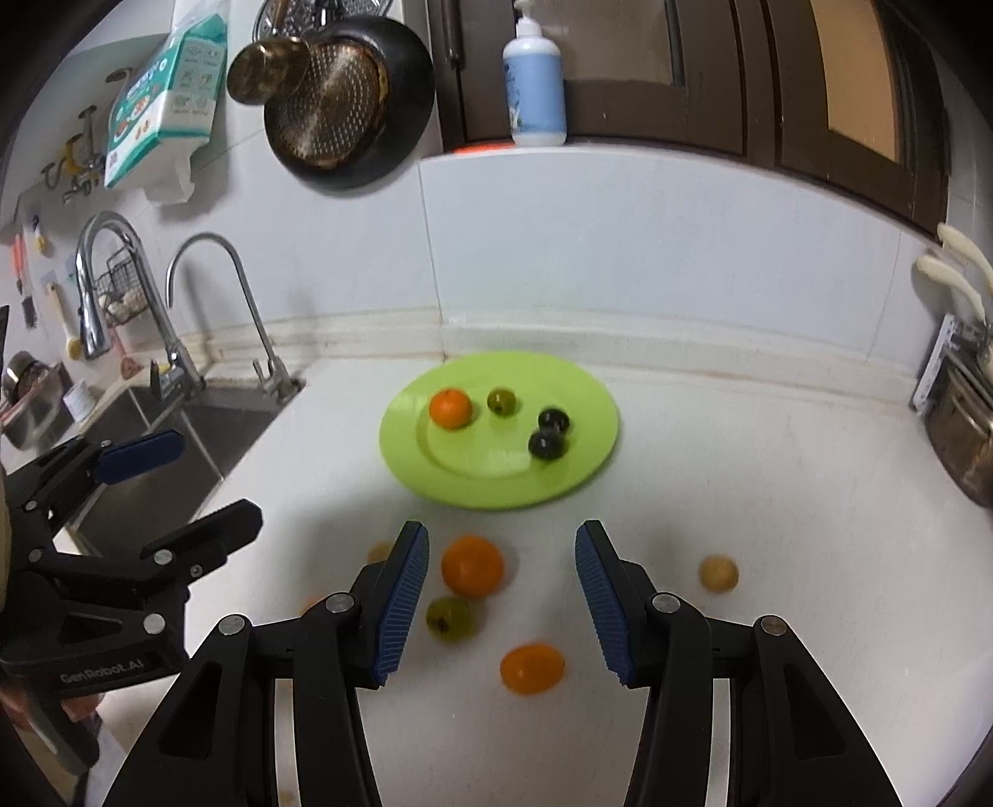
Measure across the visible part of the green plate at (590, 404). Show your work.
Actual span ~ 21.6 cm
Edge pixels: (378, 431), (619, 431)
Span in the image = 619 - 378 = 241 px
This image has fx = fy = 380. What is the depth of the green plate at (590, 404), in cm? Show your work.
Distance = focal length * actual span / span in the image = 380 * 21.6 / 241 = 34.1 cm
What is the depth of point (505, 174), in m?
0.329
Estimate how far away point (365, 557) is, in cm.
26.1
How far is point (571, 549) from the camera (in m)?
0.256
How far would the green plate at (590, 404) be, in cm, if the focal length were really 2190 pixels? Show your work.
Distance = focal length * actual span / span in the image = 2190 * 21.6 / 241 = 196.3 cm
